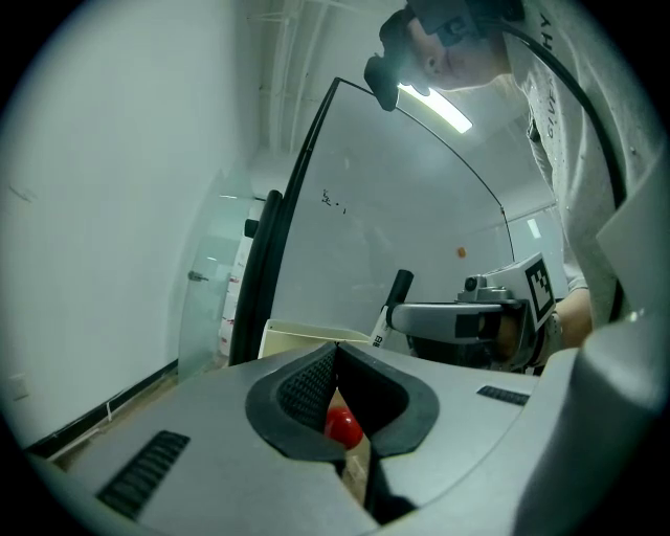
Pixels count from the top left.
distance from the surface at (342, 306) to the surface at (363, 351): 0.135m
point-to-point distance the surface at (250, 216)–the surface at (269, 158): 1.149m
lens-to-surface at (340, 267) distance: 0.237m
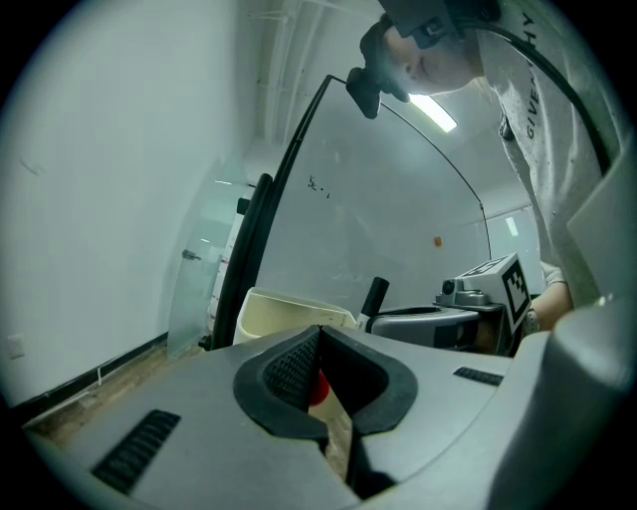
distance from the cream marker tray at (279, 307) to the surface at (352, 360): 0.106m
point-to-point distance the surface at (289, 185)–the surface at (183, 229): 1.800m
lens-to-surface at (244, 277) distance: 0.196m
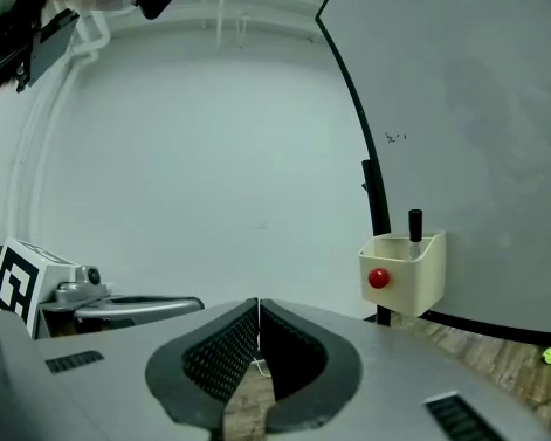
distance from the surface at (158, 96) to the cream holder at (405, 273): 1.997m
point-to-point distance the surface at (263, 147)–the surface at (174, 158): 0.776m
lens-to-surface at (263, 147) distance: 1.495m
